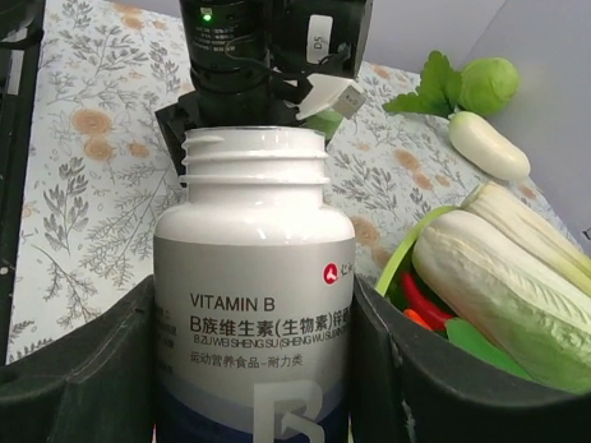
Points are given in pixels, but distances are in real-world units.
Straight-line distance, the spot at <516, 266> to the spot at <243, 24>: 10.1 inches.
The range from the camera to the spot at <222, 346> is 4.1 inches.
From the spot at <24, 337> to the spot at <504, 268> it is 13.6 inches.
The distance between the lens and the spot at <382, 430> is 4.0 inches.
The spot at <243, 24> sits 12.1 inches from the camera.
